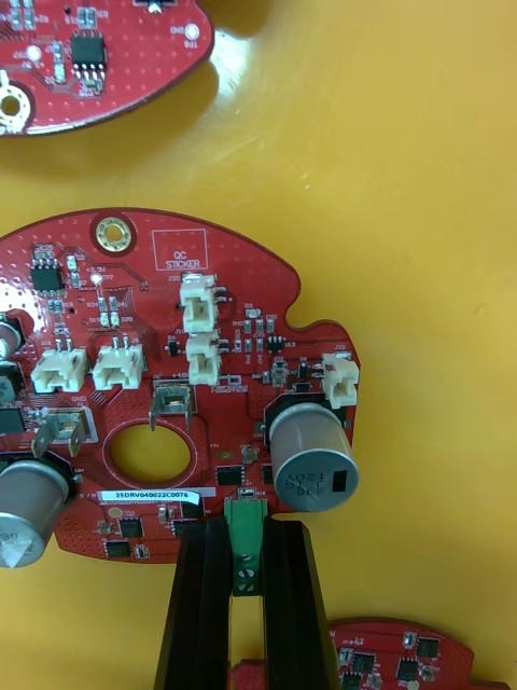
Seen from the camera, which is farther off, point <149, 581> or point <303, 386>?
Point <149, 581>

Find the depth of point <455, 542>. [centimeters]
About 11.3cm

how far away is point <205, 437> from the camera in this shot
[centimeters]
About 9.0cm

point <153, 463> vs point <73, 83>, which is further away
Point <153, 463>

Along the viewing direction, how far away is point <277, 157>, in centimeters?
About 8.4cm

